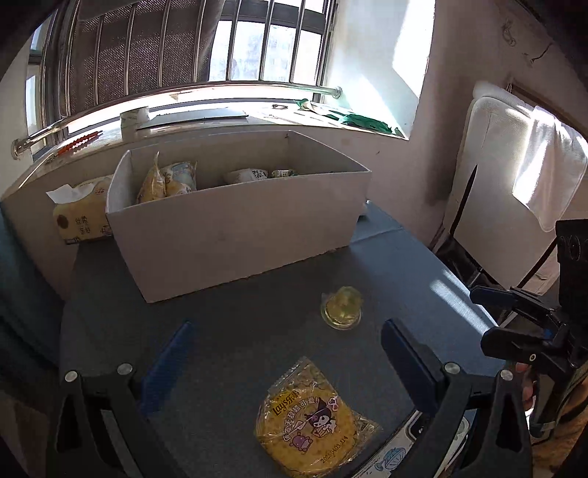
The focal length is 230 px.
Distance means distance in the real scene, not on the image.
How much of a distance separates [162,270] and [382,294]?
0.254 m

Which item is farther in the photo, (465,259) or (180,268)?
(465,259)

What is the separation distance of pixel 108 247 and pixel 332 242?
34.0cm

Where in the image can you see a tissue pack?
[83,213]

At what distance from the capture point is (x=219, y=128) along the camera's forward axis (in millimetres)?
374

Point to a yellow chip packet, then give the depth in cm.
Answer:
(312,412), 14.4 cm

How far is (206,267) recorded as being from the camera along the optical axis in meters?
0.222

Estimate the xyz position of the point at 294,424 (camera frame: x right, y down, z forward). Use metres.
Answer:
(0.003, 0.127, 0.135)

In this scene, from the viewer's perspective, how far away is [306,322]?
0.752 feet

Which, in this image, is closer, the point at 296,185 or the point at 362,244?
the point at 296,185

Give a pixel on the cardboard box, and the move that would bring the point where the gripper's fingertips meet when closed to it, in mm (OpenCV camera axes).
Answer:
(235,224), offset (-50, -63, 75)

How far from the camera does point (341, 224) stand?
11.29 inches

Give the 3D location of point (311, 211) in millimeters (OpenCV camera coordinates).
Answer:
(23, -48, 243)

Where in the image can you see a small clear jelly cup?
(343, 308)

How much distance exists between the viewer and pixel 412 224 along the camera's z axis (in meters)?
0.961

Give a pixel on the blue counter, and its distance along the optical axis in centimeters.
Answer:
(239,305), 23.4 centimeters

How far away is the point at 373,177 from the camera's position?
2.131 feet

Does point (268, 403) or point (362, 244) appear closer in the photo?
point (268, 403)

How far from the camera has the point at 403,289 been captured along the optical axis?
27.8 cm

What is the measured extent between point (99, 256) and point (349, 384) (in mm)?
367

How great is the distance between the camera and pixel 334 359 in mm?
200

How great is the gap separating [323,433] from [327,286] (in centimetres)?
17.1
